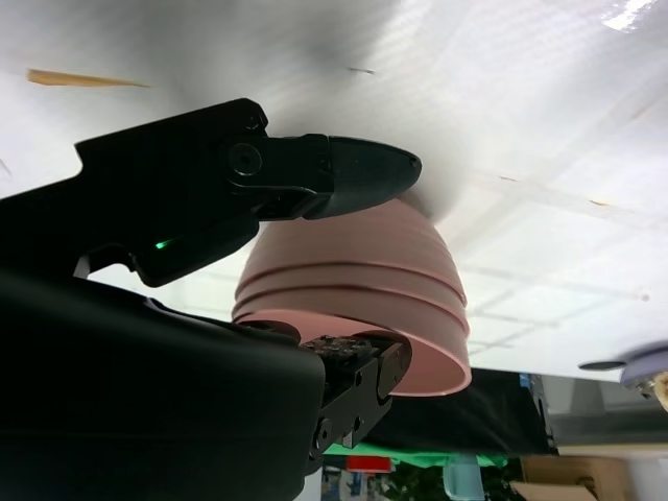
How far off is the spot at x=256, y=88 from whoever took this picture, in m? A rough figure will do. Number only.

0.17

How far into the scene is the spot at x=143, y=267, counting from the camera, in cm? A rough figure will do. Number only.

7

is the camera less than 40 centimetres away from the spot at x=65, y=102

yep

